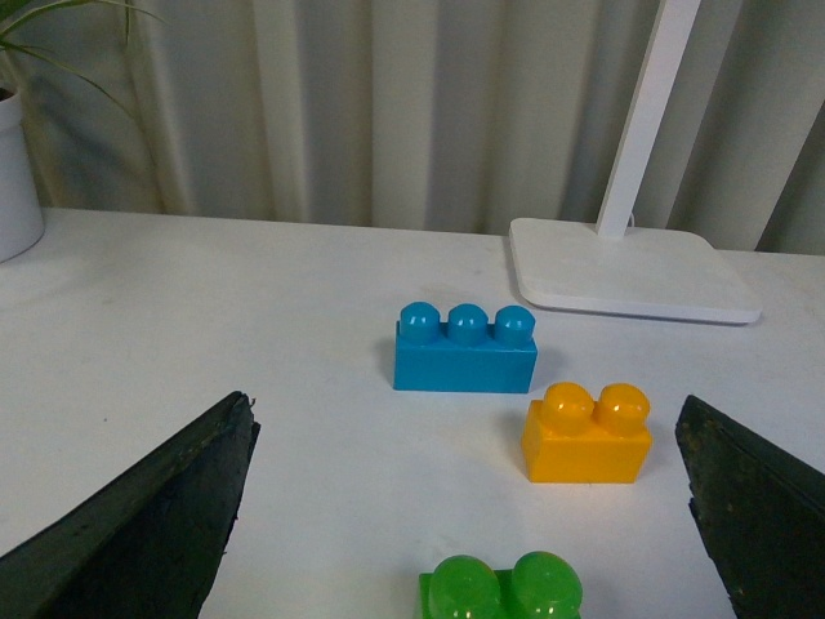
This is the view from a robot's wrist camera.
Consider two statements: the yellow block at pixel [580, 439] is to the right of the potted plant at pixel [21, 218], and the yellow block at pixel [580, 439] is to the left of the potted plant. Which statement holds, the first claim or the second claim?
the first claim

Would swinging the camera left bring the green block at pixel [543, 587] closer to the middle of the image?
no

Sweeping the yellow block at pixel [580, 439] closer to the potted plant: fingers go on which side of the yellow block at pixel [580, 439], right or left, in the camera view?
right

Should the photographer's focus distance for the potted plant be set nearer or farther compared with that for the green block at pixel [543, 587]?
farther

